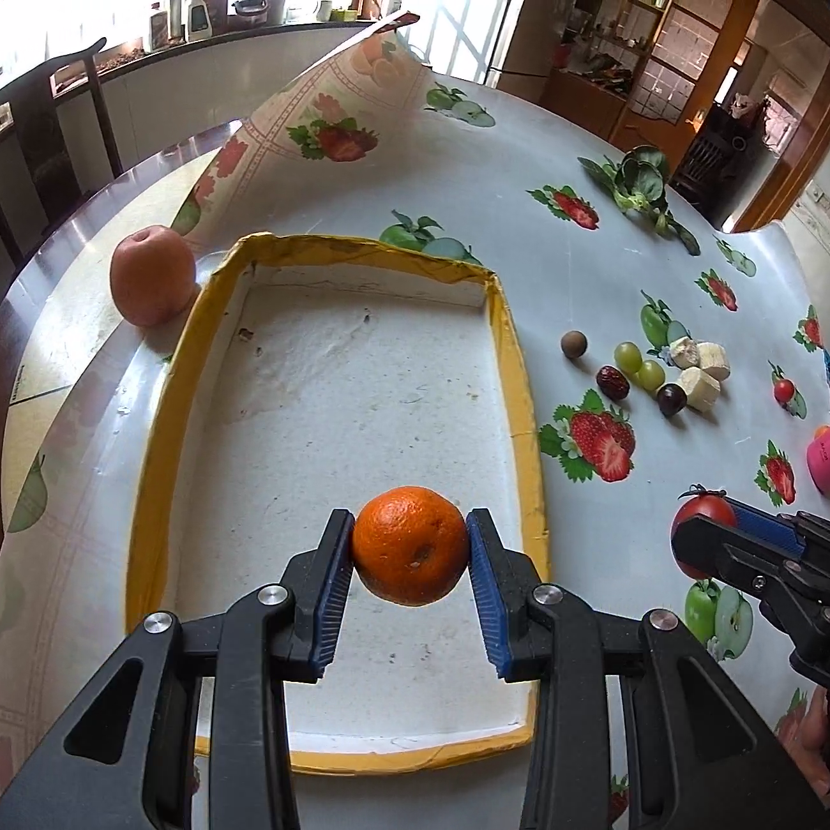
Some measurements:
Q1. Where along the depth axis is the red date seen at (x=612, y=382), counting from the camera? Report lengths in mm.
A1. I'd say 270mm.

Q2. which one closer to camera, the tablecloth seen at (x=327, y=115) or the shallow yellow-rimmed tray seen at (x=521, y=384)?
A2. Looks like the shallow yellow-rimmed tray.

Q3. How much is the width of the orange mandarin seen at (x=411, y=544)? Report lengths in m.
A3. Maybe 0.033m.

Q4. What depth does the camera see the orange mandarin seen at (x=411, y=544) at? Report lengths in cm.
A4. I'd say 10.1cm.

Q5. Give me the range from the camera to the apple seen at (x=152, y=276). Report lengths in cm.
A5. That's 20.9cm.

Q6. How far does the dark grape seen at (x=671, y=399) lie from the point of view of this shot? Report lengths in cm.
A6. 27.2cm, roughly.

